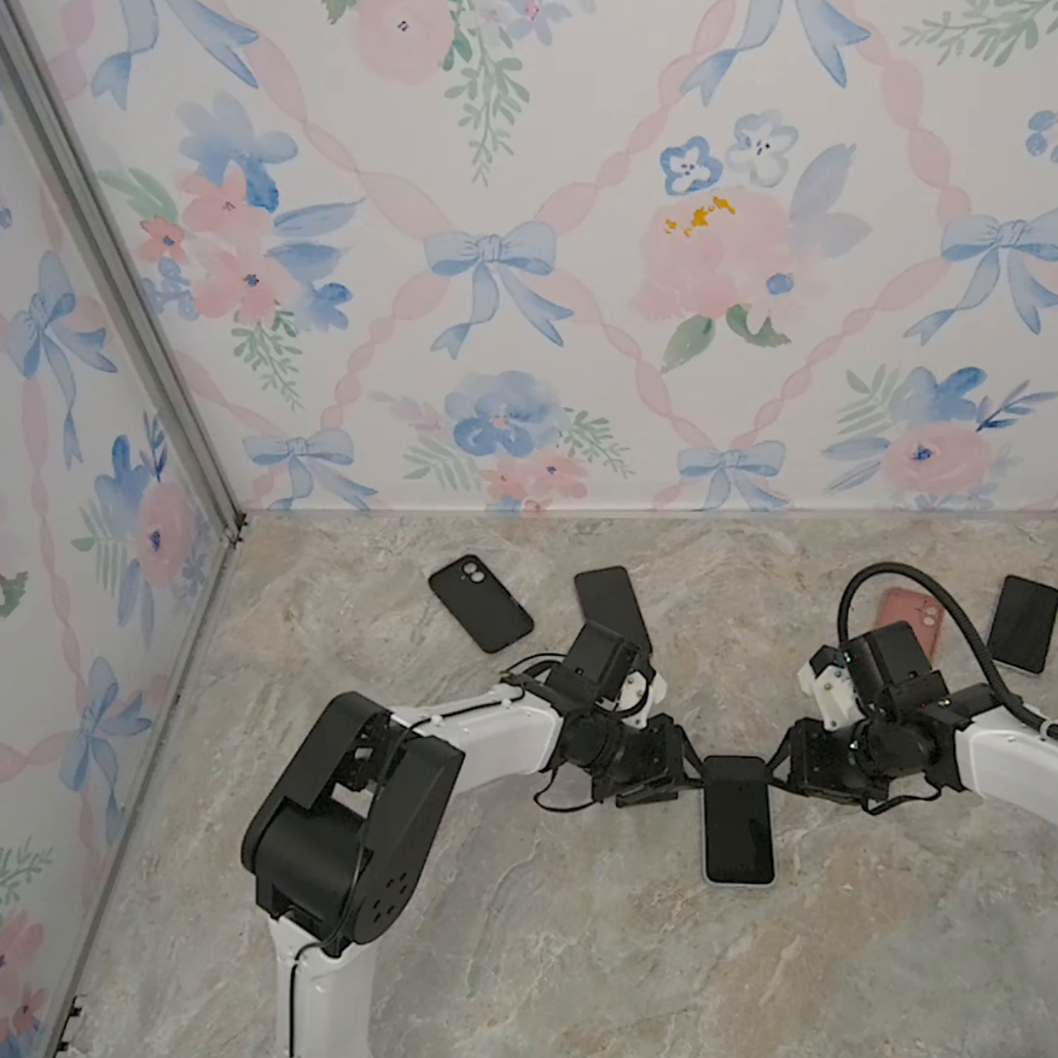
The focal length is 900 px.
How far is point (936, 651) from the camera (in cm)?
109.1
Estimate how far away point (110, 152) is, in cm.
89.0
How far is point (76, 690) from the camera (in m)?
0.92
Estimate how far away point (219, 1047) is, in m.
0.81
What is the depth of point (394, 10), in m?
0.81
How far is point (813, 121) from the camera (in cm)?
87.6
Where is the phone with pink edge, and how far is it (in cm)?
(597, 591), 115.6 cm
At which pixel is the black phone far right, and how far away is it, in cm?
(1019, 629), 111.5 cm
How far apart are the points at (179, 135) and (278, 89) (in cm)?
11.5
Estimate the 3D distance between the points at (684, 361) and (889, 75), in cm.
35.9
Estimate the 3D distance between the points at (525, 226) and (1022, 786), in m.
0.73
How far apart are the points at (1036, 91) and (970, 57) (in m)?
0.08
